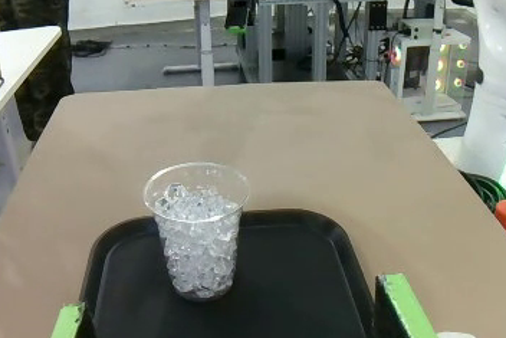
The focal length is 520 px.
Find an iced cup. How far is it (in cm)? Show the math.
Position in the image: (194, 200)
Edges: (196, 163), (196, 299)
Apparent span = 299 − 163 = 136 px
Actual span ≈ 12.6 cm
Depth = focal length × actual span ÷ apparent span = 520 × 12.6 ÷ 136 = 48.2 cm
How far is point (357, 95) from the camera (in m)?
0.891
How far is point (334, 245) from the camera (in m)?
0.534
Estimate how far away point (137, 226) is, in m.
0.554
